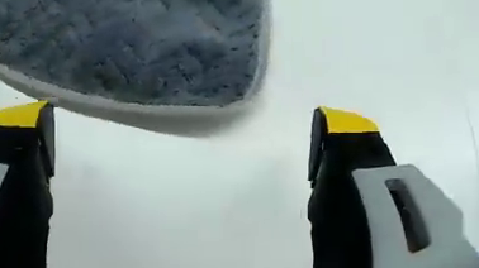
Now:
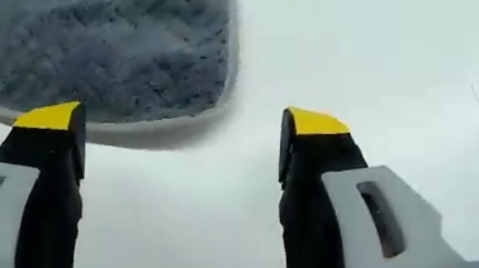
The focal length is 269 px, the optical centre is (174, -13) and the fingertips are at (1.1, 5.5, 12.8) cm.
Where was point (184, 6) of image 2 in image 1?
out of view
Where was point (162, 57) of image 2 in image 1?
[193, 43]
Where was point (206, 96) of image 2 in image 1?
[234, 87]
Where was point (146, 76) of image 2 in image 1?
[175, 59]
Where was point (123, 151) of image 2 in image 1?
[148, 133]
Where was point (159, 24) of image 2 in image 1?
[191, 8]
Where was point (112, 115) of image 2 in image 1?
[137, 96]
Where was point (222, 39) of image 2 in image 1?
[254, 34]
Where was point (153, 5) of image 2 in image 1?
out of view
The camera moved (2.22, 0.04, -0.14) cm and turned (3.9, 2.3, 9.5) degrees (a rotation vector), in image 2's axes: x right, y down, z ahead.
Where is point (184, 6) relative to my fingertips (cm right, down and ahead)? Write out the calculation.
Match in image 1: out of view, so can't triangulate
Estimated depth ≈ 22.6 cm
Right of the camera = (x - centre x) · depth / focal length = (184 - 174) · 22.6 / 269 = 0.8 cm
Down from the camera = (y - centre y) · depth / focal length = (6 - (-13)) · 22.6 / 269 = 1.6 cm
Offset = (right, down, depth) - fingertips = (0.8, 1.6, 22.6) - (1.1, 5.5, 12.8) = (-0.3, -3.9, 9.8) cm
Would the fingertips close on that exact spot? no
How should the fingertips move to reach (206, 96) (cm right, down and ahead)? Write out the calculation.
Match in image 1: (234, 87)
Lens distortion: too large to triangulate
Estimated depth ≈ 15.1 cm
Right of the camera ≈ 1.9 cm
Down from the camera ≈ 6.6 cm
Offset = (right, down, depth) - fingertips = (1.9, 6.6, 15.1) - (1.1, 5.5, 12.8) = (0.8, 1.1, 2.3) cm
Would the fingertips close on that exact spot? no
